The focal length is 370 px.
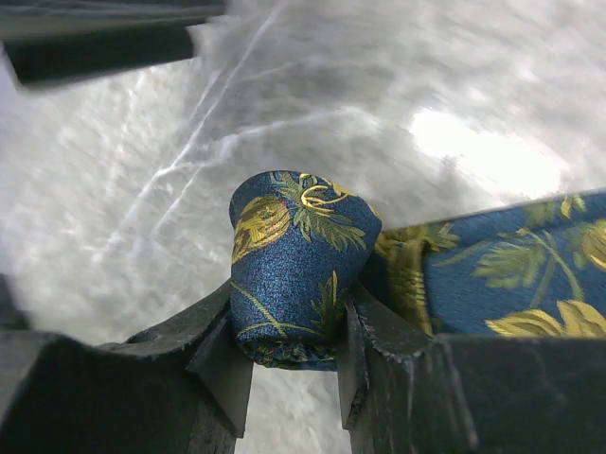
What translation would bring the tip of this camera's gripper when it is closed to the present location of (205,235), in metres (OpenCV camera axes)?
(-0.054, -0.013, 0.063)

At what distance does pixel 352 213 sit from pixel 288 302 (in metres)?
0.032

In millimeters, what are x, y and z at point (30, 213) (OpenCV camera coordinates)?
(-288, -12, 378)

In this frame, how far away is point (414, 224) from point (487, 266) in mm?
31

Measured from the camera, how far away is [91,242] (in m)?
0.295

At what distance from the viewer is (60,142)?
34.2cm

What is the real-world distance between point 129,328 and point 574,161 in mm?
266

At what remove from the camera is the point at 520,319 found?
0.111 metres

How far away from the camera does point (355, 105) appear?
15.9cm

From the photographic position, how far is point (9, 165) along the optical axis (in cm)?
42.5

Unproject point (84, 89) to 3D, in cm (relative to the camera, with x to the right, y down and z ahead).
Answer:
(-19.5, -11.7, 31.8)

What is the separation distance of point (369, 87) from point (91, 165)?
252 mm

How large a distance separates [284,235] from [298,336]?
0.025 m

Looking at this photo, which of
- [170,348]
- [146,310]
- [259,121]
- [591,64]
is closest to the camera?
[170,348]

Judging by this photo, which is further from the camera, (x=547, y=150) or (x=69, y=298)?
(x=69, y=298)

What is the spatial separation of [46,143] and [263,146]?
29.4 cm

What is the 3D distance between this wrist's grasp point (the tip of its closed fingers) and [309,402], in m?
0.063

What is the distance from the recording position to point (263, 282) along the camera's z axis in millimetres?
92

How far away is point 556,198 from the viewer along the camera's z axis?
114mm

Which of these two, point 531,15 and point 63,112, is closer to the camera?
point 531,15

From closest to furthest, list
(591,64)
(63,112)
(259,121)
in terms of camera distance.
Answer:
(591,64) < (259,121) < (63,112)

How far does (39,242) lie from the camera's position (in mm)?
360

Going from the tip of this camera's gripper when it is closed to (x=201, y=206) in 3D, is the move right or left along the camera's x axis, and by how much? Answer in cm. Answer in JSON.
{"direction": "left", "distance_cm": 5.8}

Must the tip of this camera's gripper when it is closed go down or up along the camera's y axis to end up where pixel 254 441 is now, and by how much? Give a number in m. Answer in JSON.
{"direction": "down", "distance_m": 0.089}

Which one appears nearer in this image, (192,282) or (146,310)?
(192,282)

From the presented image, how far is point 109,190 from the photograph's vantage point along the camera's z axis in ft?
0.924

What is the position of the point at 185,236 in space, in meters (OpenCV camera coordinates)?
(-0.075, 0.007, 0.223)
